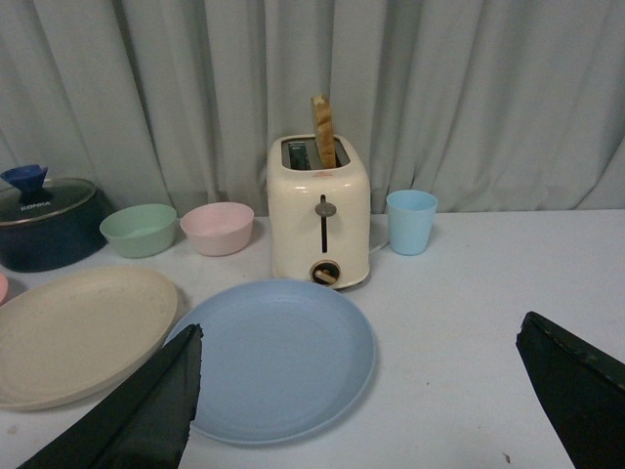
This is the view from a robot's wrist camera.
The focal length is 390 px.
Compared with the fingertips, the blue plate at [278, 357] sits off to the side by 4.6 cm to the left.
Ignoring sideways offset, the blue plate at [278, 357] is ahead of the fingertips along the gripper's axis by 22.8 cm.
